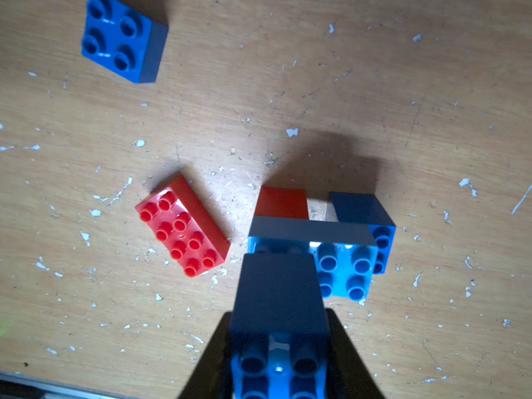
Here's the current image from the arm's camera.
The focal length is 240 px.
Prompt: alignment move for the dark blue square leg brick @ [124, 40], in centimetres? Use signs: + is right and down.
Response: -7.7, -9.4

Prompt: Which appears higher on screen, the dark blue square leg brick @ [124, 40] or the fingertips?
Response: the dark blue square leg brick @ [124, 40]

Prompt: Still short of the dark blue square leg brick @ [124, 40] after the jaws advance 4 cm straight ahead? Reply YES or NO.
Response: YES

